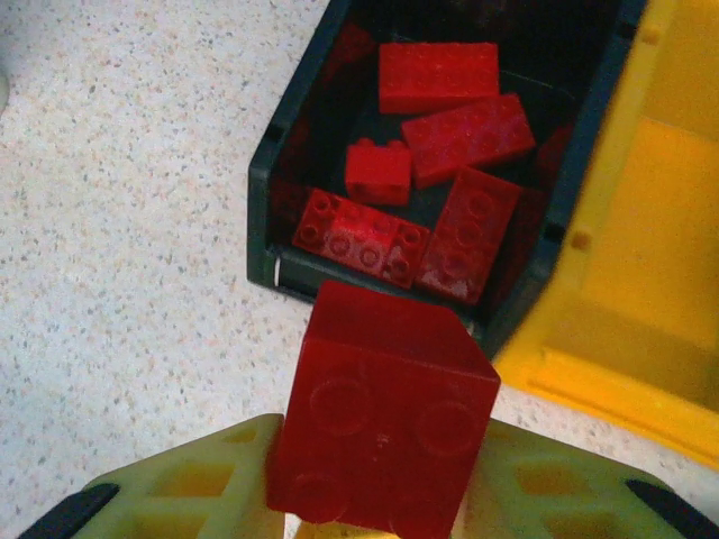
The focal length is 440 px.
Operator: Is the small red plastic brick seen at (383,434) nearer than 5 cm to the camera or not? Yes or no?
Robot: No.
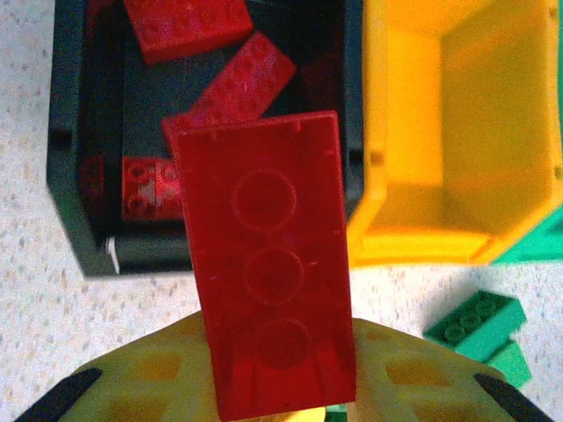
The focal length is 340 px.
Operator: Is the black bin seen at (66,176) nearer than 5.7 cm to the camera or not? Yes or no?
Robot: No.
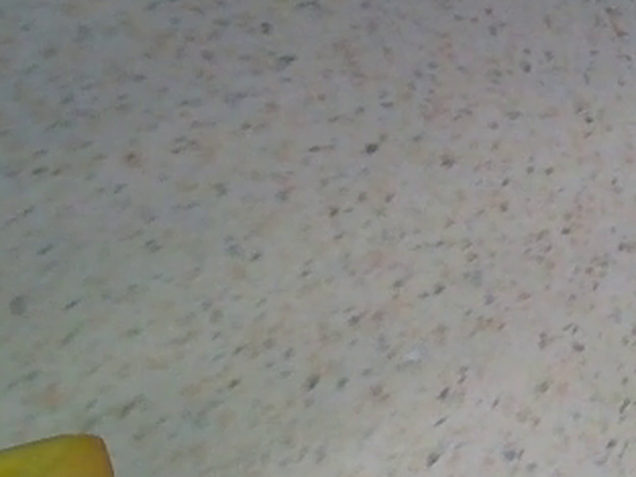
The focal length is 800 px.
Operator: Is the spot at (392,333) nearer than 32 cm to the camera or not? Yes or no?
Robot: Yes.
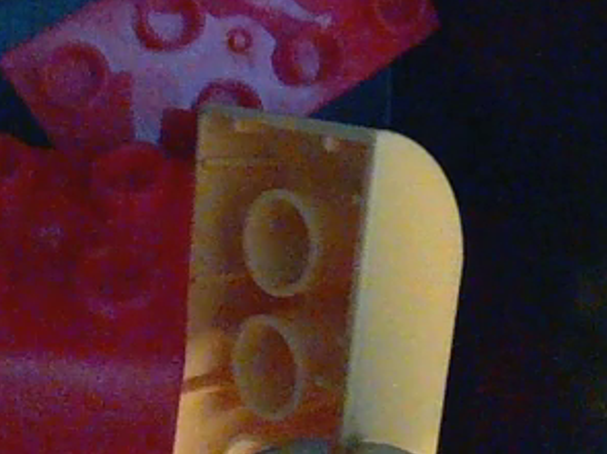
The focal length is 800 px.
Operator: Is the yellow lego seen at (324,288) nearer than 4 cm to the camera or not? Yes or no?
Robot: No.
